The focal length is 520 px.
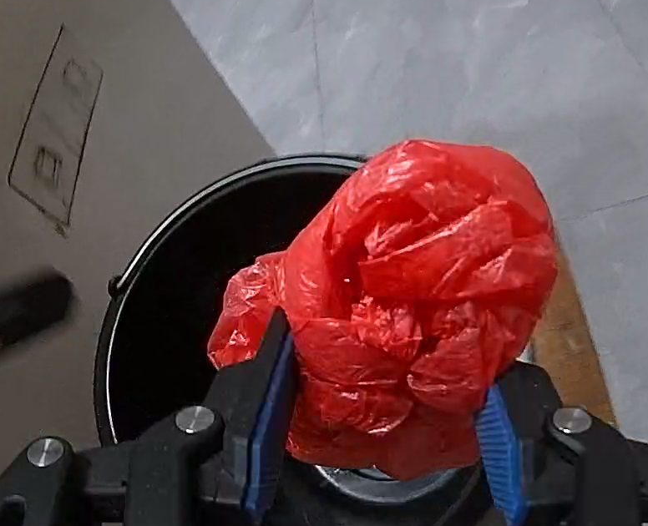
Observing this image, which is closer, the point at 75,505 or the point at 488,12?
the point at 75,505

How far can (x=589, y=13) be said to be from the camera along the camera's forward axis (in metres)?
1.055

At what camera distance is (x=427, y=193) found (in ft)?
0.299

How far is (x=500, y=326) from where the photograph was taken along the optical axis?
90 millimetres

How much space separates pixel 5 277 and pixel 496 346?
368 millimetres

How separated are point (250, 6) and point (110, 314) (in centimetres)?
148.9

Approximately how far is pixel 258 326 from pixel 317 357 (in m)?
0.023

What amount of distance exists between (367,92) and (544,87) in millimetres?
426

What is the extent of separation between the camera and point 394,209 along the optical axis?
0.093 metres

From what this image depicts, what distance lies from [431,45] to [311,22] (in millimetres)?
392

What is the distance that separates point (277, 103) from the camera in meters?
1.280

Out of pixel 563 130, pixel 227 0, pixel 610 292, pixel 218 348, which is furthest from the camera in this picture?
pixel 227 0

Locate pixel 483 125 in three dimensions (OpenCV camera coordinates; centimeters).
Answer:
(34.6, -29.4, 104.6)

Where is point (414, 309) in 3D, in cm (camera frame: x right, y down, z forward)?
(1.6, 0.9, 9.2)

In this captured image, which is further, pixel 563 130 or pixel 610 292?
pixel 563 130

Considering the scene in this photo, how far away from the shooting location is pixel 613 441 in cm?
6.9

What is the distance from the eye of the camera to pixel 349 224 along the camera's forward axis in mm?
94

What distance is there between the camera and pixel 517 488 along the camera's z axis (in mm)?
68

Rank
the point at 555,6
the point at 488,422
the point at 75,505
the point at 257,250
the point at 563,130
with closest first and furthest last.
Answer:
1. the point at 75,505
2. the point at 488,422
3. the point at 257,250
4. the point at 563,130
5. the point at 555,6

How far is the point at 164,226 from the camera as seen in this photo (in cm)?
30.9

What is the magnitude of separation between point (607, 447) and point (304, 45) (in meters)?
1.419

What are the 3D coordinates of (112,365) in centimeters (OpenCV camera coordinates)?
(-12.8, 6.4, 28.8)

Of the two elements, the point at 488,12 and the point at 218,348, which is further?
the point at 488,12
